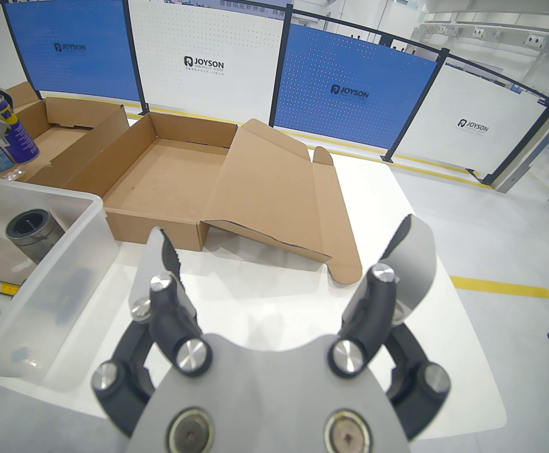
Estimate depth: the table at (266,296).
Approximately 11.2 in.

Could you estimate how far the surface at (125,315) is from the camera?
About 9.4 in.

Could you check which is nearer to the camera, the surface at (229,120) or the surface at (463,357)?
Pretty sure it's the surface at (463,357).

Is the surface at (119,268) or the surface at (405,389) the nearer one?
The surface at (405,389).

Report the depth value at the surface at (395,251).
About 3.3 in from the camera.

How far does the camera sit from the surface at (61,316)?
7.9 in from the camera.

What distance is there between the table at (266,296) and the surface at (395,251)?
Somewhere around 9.0 in.

